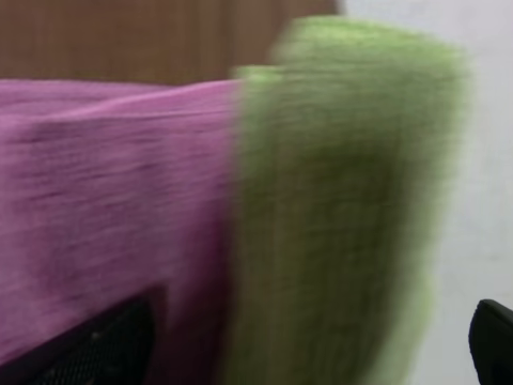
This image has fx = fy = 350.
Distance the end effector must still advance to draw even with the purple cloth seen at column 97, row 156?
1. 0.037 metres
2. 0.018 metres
2
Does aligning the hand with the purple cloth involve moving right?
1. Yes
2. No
2
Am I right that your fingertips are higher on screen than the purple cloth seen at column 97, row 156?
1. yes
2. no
2
